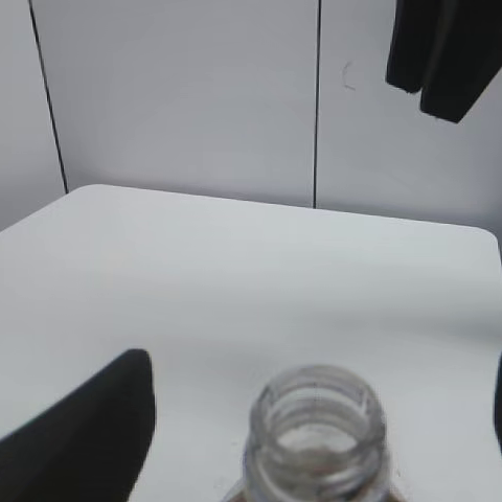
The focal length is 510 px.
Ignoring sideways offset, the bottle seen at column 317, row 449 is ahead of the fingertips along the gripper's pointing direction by 15 cm.
